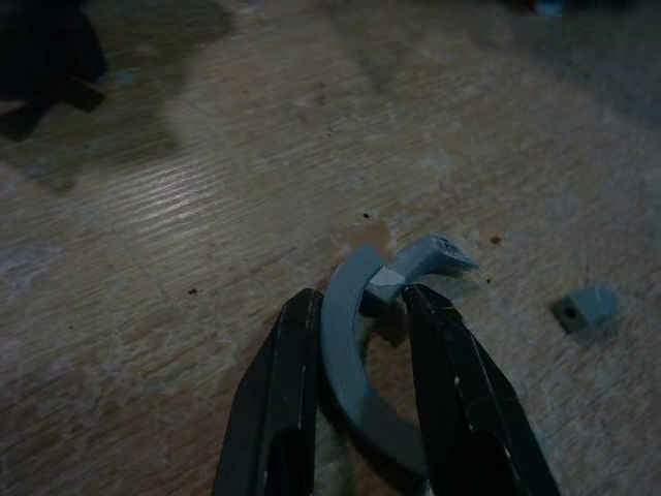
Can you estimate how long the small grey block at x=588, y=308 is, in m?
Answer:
roughly 0.018m
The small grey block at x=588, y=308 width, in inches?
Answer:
roughly 0.5in
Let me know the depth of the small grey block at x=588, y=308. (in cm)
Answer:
roughly 12.3cm
